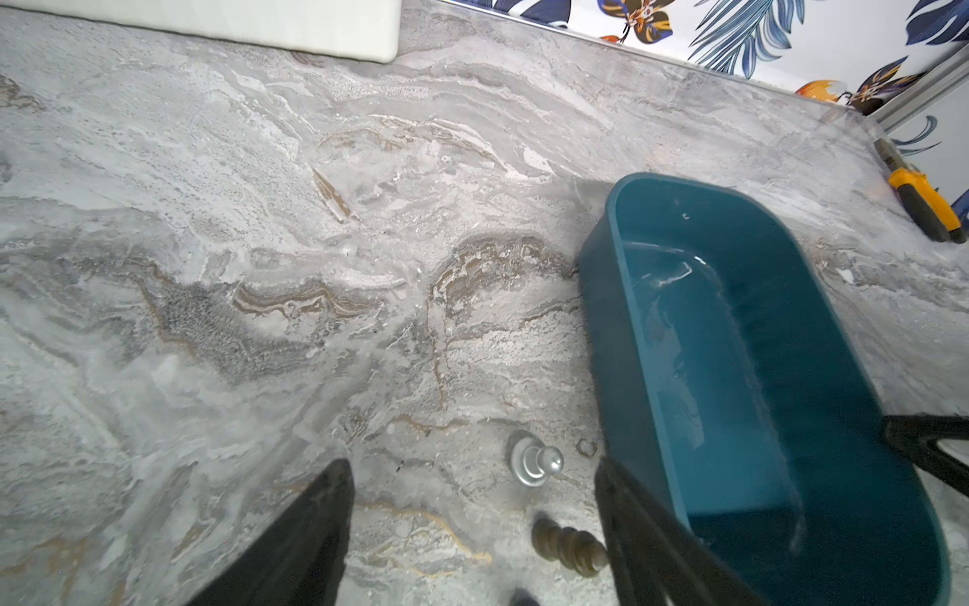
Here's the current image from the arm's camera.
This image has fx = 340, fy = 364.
The dark teal storage box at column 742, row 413 within 4.9 inches of the fingers' ends? Return a boolean.

False

